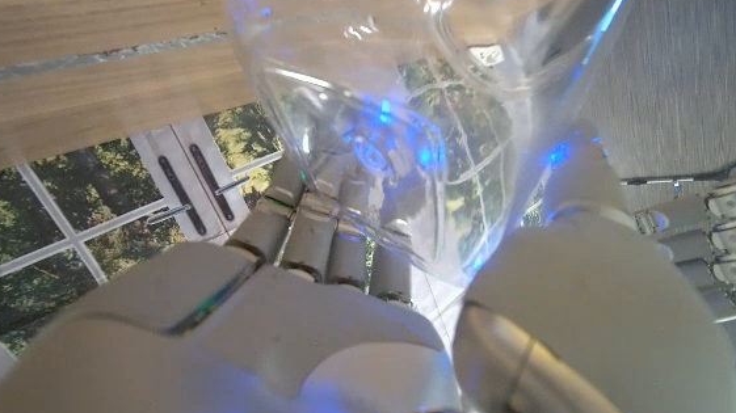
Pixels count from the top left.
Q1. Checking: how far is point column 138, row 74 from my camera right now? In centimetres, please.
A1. 28.5cm.

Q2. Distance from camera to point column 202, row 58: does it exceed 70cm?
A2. No.

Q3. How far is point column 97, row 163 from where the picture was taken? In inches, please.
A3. 17.4in.

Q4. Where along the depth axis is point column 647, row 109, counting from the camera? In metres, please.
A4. 1.256m.

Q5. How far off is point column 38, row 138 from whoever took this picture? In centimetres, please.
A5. 34.6cm.

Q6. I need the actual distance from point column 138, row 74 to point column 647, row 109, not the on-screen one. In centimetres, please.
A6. 178.2cm.

